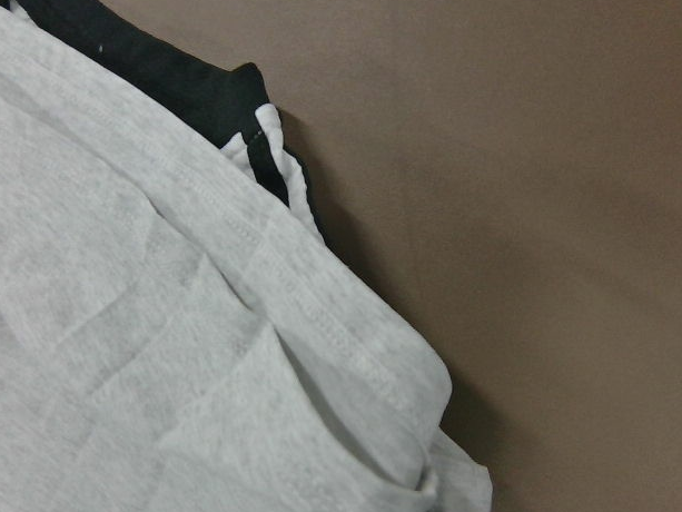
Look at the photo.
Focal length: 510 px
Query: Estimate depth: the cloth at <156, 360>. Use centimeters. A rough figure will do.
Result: 22 cm
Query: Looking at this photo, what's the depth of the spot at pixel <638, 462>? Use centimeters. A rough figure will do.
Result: 19 cm
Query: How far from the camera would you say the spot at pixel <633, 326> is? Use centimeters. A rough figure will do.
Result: 19 cm
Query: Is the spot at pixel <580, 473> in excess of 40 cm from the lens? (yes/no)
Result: no
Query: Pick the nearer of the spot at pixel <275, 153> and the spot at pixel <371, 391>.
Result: the spot at pixel <371, 391>
